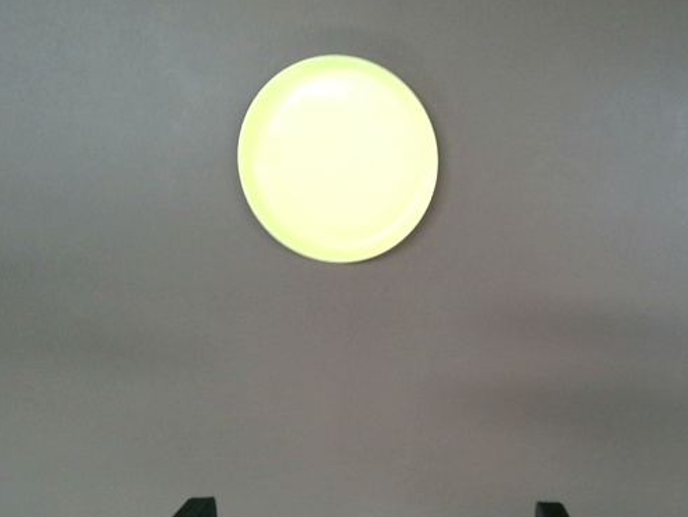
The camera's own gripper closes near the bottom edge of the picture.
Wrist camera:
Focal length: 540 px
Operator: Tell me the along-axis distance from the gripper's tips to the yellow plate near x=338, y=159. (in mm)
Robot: 371
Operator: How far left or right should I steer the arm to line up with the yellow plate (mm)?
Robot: 61 to the left
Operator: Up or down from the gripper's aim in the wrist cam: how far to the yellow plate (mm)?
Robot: 167 up
